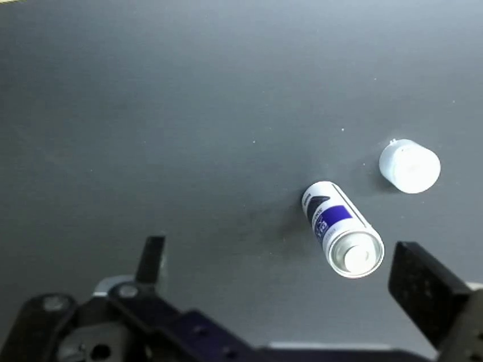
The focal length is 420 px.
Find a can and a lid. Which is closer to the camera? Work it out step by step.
Can: pixel (339, 228), depth ≈ 47.1 cm
Lid: pixel (410, 166), depth ≈ 52.0 cm
Compare the depths: 47.1 < 52.0
Answer: can
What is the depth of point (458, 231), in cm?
62.1
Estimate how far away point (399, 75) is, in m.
0.549
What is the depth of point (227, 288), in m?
0.675
